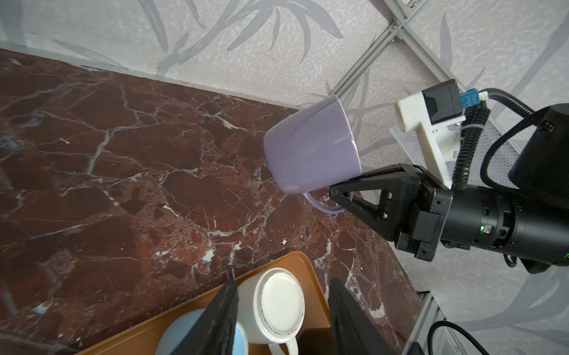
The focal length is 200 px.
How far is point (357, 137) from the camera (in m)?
0.783
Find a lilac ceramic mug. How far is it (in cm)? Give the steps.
Location: (311, 151)
Opposite edges: (274, 179), (355, 146)
Apparent span = sqrt((355 - 274)**2 + (179 - 146)**2) = 87 px
Actual span ~ 8.8 cm
Depth = focal length * actual span / apparent span = 200 * 8.8 / 87 = 20.2 cm
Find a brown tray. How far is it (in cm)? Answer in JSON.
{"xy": [137, 340], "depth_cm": 23.0}
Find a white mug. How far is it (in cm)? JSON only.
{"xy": [271, 297], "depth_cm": 26.0}
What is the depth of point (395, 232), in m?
0.206
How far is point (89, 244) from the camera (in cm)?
24.9
